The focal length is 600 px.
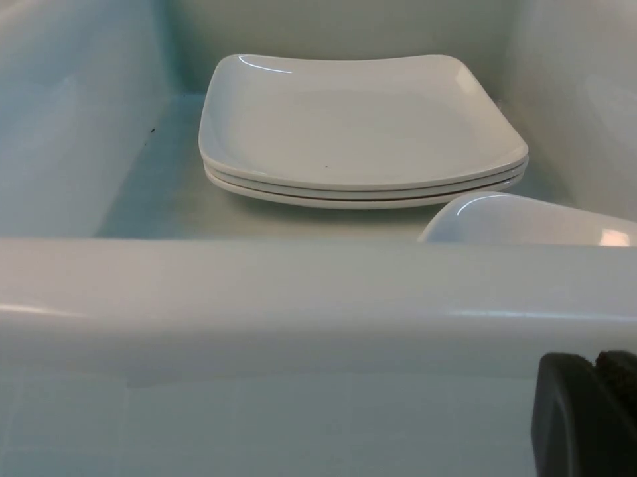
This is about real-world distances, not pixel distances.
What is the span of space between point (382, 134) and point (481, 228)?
0.180 metres

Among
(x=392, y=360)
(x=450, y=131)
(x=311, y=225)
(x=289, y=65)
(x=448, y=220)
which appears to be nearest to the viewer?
(x=392, y=360)

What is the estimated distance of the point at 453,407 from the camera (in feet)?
0.450

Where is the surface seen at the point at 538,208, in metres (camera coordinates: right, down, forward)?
(0.121, -0.017, 0.324)

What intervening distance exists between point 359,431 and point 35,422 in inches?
3.05

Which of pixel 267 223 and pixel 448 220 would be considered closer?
pixel 448 220

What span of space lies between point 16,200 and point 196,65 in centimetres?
30.8

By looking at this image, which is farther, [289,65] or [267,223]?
[289,65]

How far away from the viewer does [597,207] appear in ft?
1.352

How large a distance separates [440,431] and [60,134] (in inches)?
12.29

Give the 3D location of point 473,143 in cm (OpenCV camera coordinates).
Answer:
(12.0, -7.4, 45.8)

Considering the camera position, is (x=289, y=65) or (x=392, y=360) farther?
(x=289, y=65)

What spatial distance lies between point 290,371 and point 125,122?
15.32 inches

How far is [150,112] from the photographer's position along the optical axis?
1.742 ft

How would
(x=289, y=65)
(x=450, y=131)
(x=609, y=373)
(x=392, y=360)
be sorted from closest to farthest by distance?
(x=609, y=373) → (x=392, y=360) → (x=450, y=131) → (x=289, y=65)

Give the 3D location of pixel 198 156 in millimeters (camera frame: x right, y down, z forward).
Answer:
(-98, -67, 496)

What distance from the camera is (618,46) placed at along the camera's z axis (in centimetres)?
39.0

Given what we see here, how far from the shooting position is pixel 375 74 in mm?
567

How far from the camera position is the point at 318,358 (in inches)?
5.11

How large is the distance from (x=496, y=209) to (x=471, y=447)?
0.199 m

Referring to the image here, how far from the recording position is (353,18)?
566mm

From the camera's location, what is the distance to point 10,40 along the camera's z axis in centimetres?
31.9

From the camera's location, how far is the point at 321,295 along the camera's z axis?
0.130m
